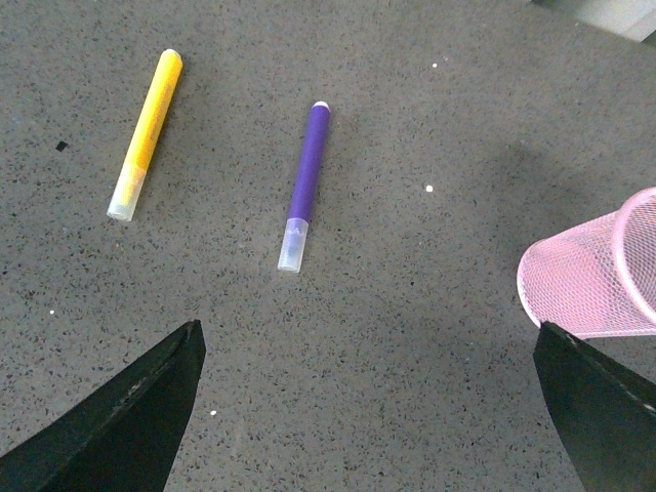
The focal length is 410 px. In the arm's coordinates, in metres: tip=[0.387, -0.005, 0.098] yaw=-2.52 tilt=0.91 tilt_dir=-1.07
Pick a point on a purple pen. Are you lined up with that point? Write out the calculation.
Purple pen: pixel (292, 248)
Spot straight below the gripper: (294, 382)
Offset right in the picture ≈ -0.008 m
Offset up in the picture ≈ 0.085 m
Picture right, in the arm's axes = (cos(yaw), sin(yaw)) = (cos(-2.52), sin(-2.52)) = (-0.813, -0.582)
Picture up, in the arm's axes = (-sin(yaw), cos(yaw)) = (0.582, -0.813)
Move = offset right · picture right + offset up · picture up = -0.008 · (-0.813, -0.582) + 0.085 · (0.582, -0.813) = (0.056, -0.064) m
New position = tip + move = (0.387, -0.005) + (0.056, -0.064) = (0.443, -0.069) m
Length of the move = √(0.056² + (-0.064)²) = 0.085 m
Lined up (within 0.02 m)? 0.085 ≥ 0.02, so no
